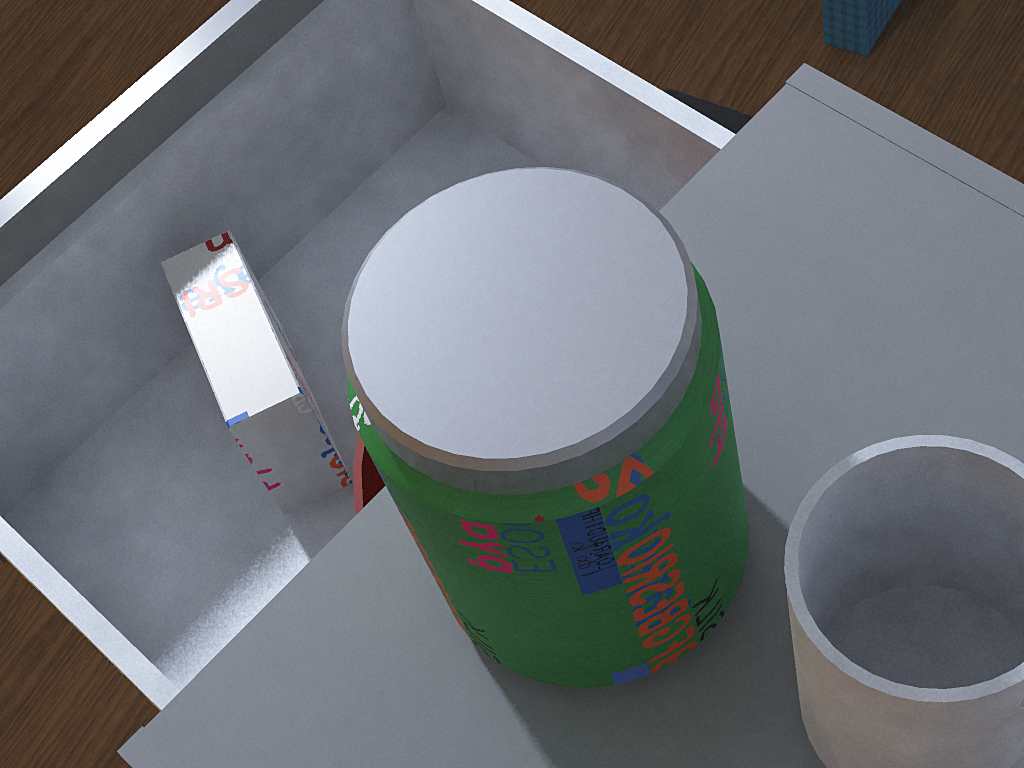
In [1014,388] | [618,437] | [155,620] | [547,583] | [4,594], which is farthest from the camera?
[4,594]

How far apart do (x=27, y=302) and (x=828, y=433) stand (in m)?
0.301

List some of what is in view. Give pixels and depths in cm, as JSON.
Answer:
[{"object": "box", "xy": [255, 373], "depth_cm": 62.0}]

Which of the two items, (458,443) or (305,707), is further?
(305,707)

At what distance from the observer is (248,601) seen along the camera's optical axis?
65.2 cm

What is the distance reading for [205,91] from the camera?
25.85 inches

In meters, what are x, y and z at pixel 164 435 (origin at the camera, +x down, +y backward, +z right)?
(0.021, -0.697, -0.138)

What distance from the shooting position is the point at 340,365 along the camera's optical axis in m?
0.699

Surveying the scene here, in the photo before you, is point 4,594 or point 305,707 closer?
point 305,707

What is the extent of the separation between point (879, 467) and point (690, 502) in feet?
0.149

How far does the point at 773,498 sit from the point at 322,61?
11.27 inches

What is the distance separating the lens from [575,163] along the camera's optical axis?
27.76 inches

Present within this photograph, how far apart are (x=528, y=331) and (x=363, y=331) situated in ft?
0.125

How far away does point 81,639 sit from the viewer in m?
1.906

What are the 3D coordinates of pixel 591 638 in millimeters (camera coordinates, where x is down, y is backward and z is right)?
(65, -444, 20)

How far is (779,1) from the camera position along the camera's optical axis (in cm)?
219.1

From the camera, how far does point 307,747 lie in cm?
48.4

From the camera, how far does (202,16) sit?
7.753 feet
